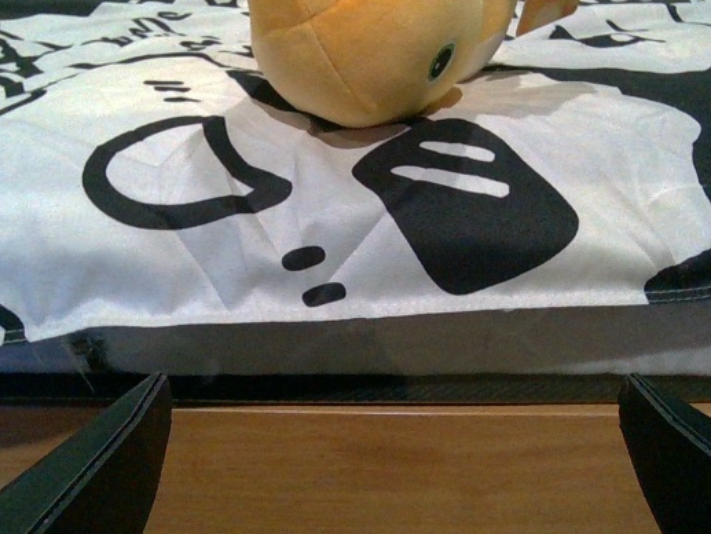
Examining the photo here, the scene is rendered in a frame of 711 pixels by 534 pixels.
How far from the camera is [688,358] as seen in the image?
0.214 meters

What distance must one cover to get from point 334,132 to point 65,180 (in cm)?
10.7

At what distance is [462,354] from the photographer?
0.207 metres

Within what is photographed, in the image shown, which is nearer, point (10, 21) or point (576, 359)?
point (576, 359)

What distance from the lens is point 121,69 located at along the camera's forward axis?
1.002 ft

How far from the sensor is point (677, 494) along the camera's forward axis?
0.279 ft

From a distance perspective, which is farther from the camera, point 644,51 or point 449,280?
point 644,51

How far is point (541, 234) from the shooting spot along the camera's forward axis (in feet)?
0.629

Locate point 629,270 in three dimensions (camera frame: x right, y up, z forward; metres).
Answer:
(0.096, -0.001, 0.192)

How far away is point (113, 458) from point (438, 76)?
202 millimetres

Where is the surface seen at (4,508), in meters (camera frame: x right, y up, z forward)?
(-0.043, -0.029, 0.065)

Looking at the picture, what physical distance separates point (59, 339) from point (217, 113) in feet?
0.379

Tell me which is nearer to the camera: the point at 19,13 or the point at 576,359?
the point at 576,359

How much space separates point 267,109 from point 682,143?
18.0 centimetres

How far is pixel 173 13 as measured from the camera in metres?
0.596

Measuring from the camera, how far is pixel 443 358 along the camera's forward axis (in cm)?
20.8

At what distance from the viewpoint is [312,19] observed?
204mm

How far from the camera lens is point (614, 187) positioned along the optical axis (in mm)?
210

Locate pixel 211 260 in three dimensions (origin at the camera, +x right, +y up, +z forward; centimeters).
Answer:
(-5.0, 0.2, 19.0)

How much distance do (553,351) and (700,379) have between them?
7.3 centimetres

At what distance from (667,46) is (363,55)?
12.74 inches
